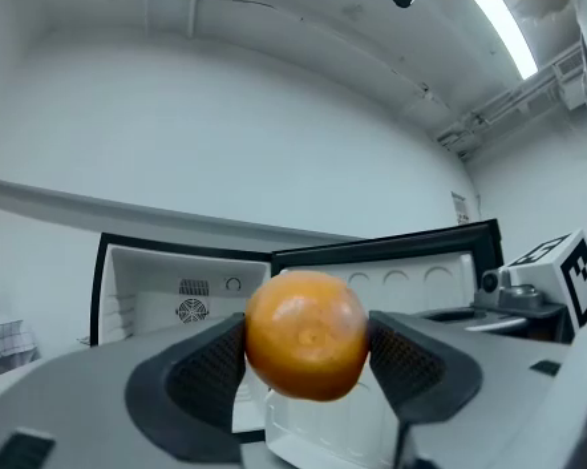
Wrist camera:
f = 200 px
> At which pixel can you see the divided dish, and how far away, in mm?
no divided dish in this image
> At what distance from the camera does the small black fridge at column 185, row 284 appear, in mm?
591
